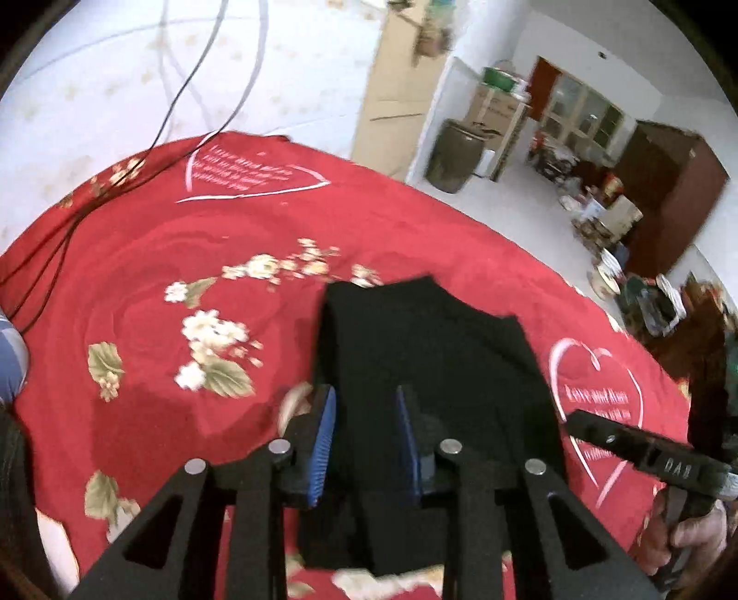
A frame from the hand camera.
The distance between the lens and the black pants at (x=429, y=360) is 0.195 metres.
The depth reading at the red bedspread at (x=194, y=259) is 0.229 metres.
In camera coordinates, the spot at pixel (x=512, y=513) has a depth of 0.059 metres.
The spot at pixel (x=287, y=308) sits 0.225 metres from the camera.
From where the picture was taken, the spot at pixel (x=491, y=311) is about 0.277 metres away.
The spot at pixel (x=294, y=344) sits 0.208 metres from the camera.
